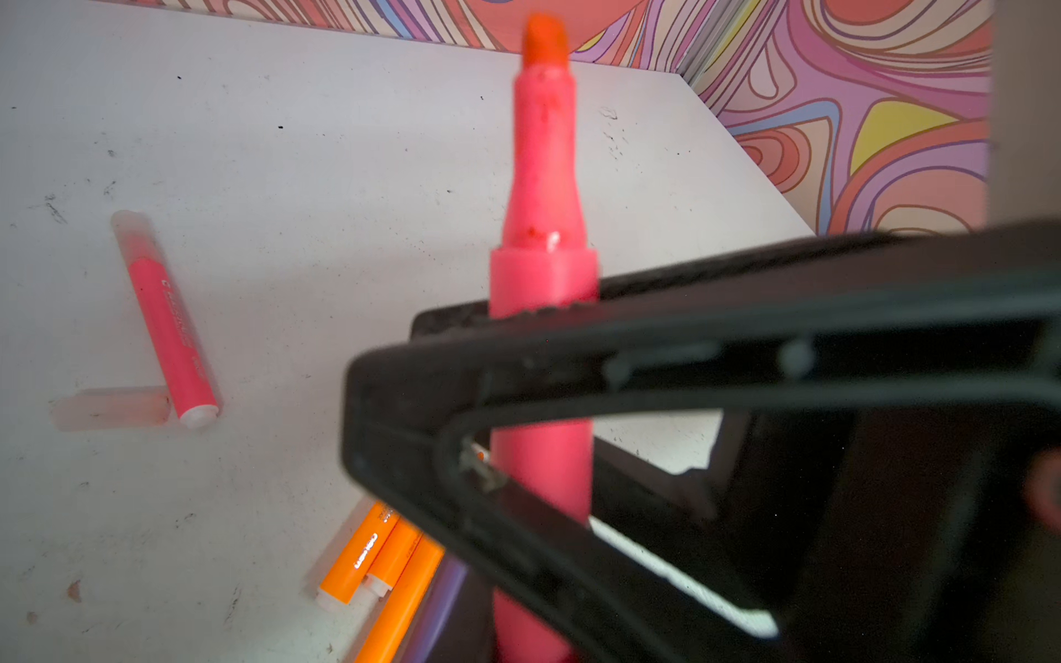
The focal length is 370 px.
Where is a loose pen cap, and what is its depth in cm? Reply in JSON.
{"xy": [111, 410], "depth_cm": 18.6}
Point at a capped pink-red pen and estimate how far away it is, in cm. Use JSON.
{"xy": [167, 332], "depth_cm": 20.0}
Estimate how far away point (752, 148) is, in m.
0.687
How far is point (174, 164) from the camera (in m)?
0.258
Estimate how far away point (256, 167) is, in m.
0.280
